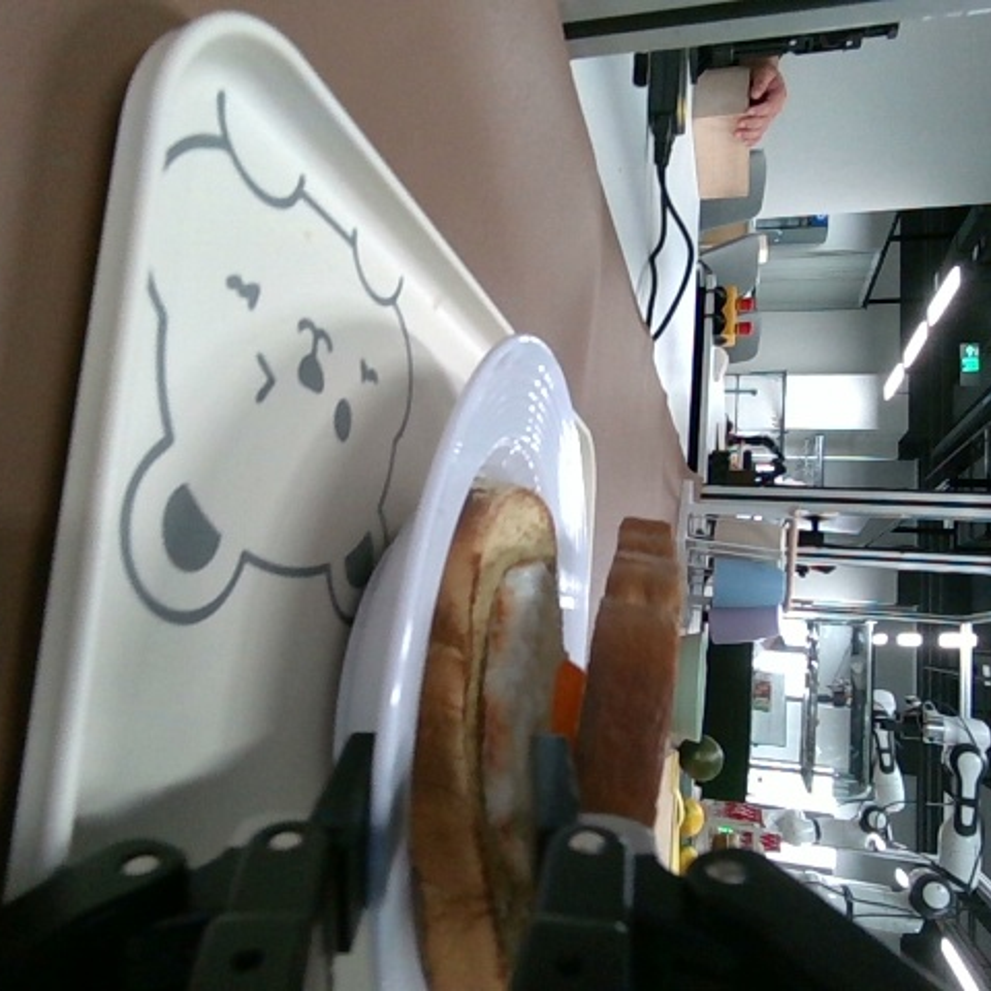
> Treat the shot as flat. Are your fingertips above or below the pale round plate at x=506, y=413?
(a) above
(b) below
(b) below
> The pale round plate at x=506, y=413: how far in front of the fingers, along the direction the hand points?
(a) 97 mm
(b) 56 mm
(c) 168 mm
(b) 56 mm
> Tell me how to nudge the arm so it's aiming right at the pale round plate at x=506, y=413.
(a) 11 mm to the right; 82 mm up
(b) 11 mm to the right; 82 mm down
(a) 11 mm to the right; 82 mm up
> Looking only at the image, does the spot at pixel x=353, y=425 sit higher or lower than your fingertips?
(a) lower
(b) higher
(b) higher
